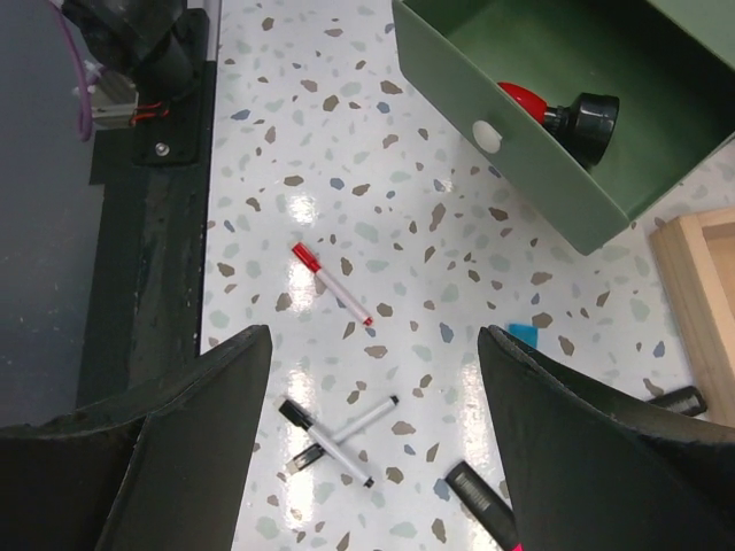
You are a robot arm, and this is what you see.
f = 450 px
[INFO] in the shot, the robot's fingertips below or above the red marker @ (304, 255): Below.
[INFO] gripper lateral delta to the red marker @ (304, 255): 6.7 cm left.
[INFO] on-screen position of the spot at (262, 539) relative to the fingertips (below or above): Below.
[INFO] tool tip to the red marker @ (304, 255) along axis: 21.4 cm.
